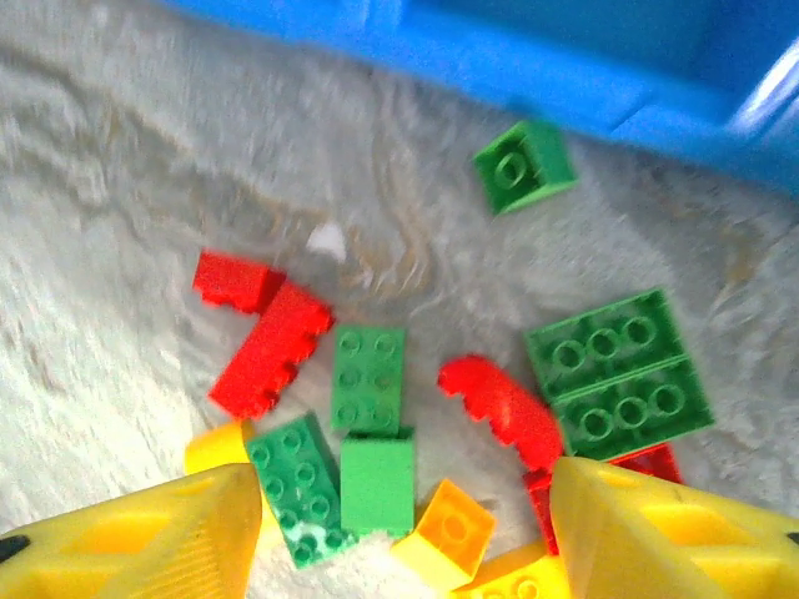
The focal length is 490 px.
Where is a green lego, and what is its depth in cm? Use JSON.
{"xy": [522, 167], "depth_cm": 21.9}
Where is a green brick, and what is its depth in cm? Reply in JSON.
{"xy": [292, 461], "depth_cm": 22.5}
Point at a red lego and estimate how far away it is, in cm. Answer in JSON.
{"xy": [519, 421], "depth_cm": 20.5}
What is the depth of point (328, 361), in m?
0.24
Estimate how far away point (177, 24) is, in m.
0.26
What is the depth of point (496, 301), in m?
0.24
